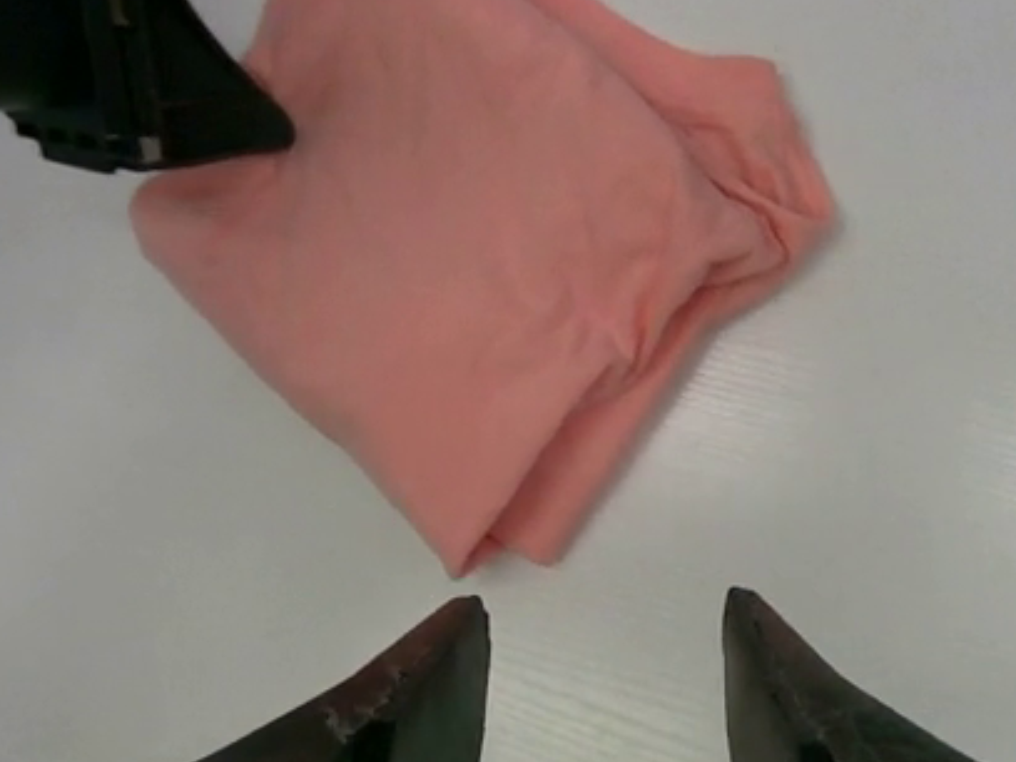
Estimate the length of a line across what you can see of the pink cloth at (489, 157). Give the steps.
Actual size: about 20.6 cm
Opposite edges: (291, 402), (608, 12)
Size in the image = sqrt((608 - 291)^2 + (402 - 12)^2) = 503 px
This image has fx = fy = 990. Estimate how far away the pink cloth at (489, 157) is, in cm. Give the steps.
Depth = focal length * actual size / size in the image = 990 * 20.6 / 503 = 40.5 cm
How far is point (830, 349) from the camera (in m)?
0.386
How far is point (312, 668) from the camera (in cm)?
44.6
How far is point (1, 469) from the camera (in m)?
0.497
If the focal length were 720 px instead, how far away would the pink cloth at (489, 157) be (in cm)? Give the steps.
Depth = focal length * actual size / size in the image = 720 * 20.6 / 503 = 29.5 cm
